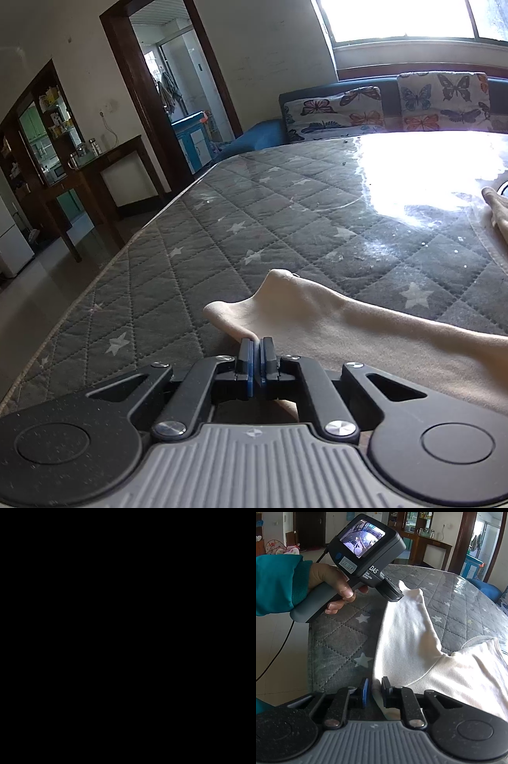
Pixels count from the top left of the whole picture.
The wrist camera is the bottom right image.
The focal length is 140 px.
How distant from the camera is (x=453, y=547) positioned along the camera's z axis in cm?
201.8

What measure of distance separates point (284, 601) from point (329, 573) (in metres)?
0.074

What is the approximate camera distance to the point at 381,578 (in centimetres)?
17.8

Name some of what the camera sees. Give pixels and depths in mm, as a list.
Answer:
- cream shirt (461,677): 168 mm
- long sleeve-like strip (405,632): 228 mm

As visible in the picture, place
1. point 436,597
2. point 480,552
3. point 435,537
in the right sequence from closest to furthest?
1. point 436,597
2. point 435,537
3. point 480,552

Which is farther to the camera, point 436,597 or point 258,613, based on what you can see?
point 436,597

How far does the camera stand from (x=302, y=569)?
0.158 metres

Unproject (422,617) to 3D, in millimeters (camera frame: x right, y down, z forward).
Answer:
(78, -41, 269)

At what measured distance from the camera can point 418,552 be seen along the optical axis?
237.7 cm

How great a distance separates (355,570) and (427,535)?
3.026 metres

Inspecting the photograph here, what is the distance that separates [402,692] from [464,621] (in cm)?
30.6

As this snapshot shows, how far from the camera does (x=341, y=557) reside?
15.1 cm

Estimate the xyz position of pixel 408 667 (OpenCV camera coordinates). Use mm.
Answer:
(32, 36, 172)

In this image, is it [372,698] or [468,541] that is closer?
[372,698]

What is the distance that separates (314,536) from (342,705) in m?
4.906

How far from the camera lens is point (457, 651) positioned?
23.5cm

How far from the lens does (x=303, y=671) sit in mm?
908

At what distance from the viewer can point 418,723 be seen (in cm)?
5.4
